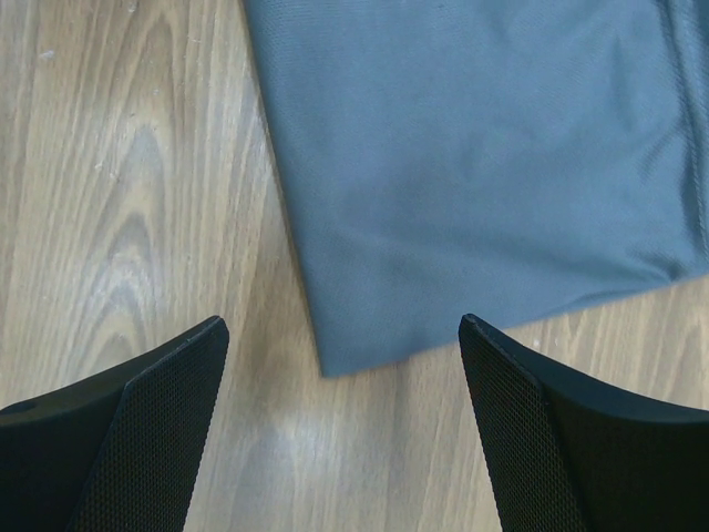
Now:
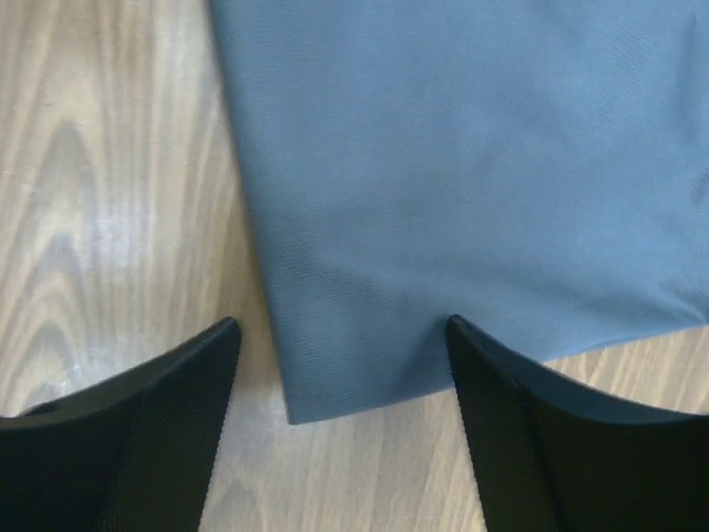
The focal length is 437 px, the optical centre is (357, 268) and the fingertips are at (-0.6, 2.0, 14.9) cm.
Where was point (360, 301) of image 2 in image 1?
[377, 266]
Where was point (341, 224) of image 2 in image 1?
[358, 203]
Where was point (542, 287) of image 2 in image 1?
[525, 254]
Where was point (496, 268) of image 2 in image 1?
[486, 238]
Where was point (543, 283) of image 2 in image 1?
[526, 250]
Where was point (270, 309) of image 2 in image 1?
[303, 274]
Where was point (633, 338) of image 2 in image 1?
[608, 295]
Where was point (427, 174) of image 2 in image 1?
[422, 164]
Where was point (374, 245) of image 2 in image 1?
[386, 220]
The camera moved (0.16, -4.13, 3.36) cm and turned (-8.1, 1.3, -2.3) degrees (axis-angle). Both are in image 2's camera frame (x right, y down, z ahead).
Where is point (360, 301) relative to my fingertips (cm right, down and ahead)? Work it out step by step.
Same point in image 1: (377, 266)
Lens distortion: small
Corrected for the turn = (377, 266) rotated by (8.1, -1.3, 2.3) degrees = (369, 204)
Shift in y = 204 - 301 = -97 px
Pixels from centre = 204 - 268 = -64 px
Depth = (focal length * move down - pixels from centre * move ahead) / shift = (437 * (-4.13) - (-64) * 3.36) / (-97) = (-1804.81 - (-215.04)) / (-97) = -1589.77 / (-97) = 16.4 cm
Right of the camera = (x - centre x) * depth / focal length = (360 - 357) * 16.4 / 437 = 0.1 cm
Down from the camera = (y - centre y) * depth / focal length = (301 - 268) * 16.4 / 437 = 1.2 cm
Offset = (right, down, depth) - fingertips = (0.1, 1.2, 16.4) - (-0.6, 2.0, 14.9) = (0.7, -0.8, 1.5) cm
If I closed now, would that point be between the fingertips? maybe
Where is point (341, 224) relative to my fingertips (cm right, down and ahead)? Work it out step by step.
Same point in image 1: (358, 203)
Lens distortion: small
Corrected for the turn = (358, 203) rotated by (8.1, -1.3, 2.3) degrees = (352, 138)
Shift in y = 138 - 224 = -86 px
Pixels from centre = 138 - 268 = -130 px
Depth = (focal length * move down - pixels from centre * move ahead) / shift = (437 * (-4.13) - (-130) * 3.36) / (-86) = (-1804.81 - (-436.8)) / (-86) = -1368.01 / (-86) = 15.9 cm
Right of the camera = (x - centre x) * depth / focal length = (341 - 357) * 15.9 / 437 = -0.6 cm
Down from the camera = (y - centre y) * depth / focal length = (224 - 268) * 15.9 / 437 = -1.6 cm
Offset = (right, down, depth) - fingertips = (-0.6, -1.6, 15.9) - (-0.6, 2.0, 14.9) = (0.0, -3.6, 1.0) cm
If I closed now, would that point be between the fingertips? no
